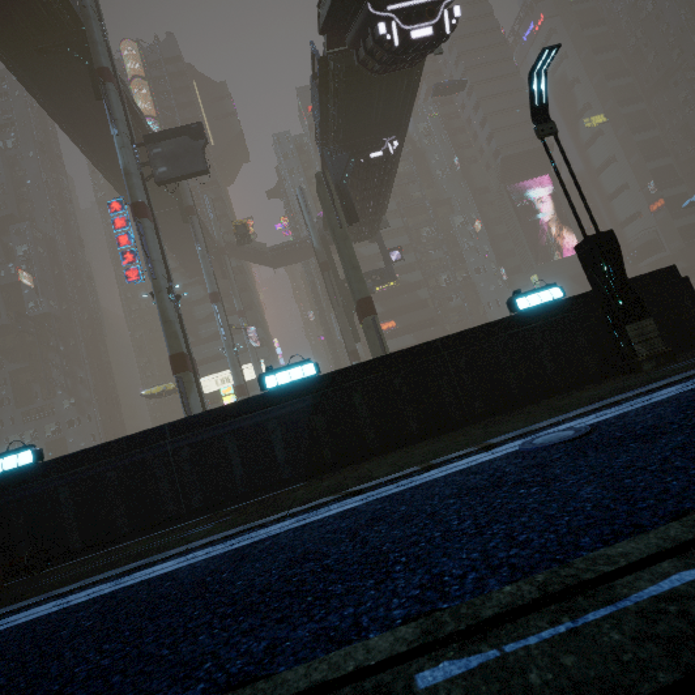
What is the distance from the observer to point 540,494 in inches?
108

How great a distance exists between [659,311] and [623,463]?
8447mm

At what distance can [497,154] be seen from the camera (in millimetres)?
68063

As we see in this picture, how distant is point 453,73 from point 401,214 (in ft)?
93.1

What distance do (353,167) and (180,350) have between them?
48.2ft

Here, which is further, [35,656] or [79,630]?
[79,630]

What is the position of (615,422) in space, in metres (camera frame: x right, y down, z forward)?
(2.76, 0.77, 4.25)

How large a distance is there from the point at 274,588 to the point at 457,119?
8556 centimetres

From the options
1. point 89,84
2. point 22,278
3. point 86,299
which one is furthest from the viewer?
point 86,299

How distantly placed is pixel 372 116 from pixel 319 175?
4601 mm

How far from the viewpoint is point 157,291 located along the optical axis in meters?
22.7

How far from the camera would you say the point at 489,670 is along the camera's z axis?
1.24m

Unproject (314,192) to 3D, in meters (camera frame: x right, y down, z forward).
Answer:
(-5.45, -25.35, 69.05)

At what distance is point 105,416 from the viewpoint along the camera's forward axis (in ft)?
223

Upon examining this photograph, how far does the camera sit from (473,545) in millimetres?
2253

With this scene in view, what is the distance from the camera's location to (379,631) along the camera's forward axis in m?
1.68

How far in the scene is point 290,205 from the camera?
224ft

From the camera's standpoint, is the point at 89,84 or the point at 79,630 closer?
the point at 79,630

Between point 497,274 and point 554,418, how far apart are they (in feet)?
218

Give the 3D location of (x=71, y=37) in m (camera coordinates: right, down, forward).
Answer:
(-17.10, -19.19, 26.41)

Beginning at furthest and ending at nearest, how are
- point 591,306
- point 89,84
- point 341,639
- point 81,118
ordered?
1. point 81,118
2. point 89,84
3. point 591,306
4. point 341,639

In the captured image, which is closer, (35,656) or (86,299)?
(35,656)

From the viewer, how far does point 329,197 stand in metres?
24.0
